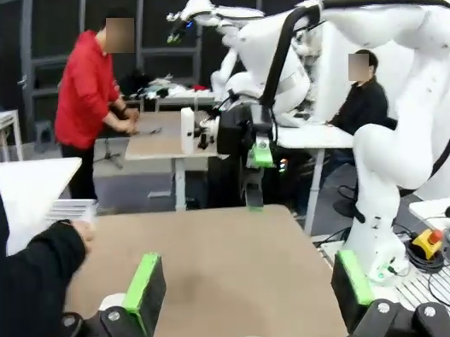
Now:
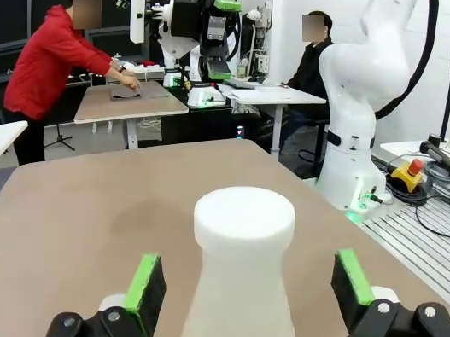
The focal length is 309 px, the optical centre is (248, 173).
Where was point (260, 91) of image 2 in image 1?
[304, 131]
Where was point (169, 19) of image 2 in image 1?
[215, 134]
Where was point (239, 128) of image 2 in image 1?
[283, 161]
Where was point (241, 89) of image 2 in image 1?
[286, 127]
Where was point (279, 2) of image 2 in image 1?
[328, 31]
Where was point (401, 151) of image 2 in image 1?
[428, 213]
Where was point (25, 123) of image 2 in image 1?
[78, 160]
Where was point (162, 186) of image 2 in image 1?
[206, 258]
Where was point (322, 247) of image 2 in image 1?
[327, 330]
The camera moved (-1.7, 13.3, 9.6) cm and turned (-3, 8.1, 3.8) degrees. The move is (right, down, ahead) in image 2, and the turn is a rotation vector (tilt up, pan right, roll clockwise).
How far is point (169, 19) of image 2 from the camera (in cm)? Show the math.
Same point in image 1: (215, 134)
Lens distortion: too large to triangulate
Depth by eye ≈ 37.8 cm
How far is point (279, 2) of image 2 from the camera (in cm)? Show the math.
Same point in image 1: (328, 31)
Lens distortion: too large to triangulate
Depth by eye ≈ 411.7 cm
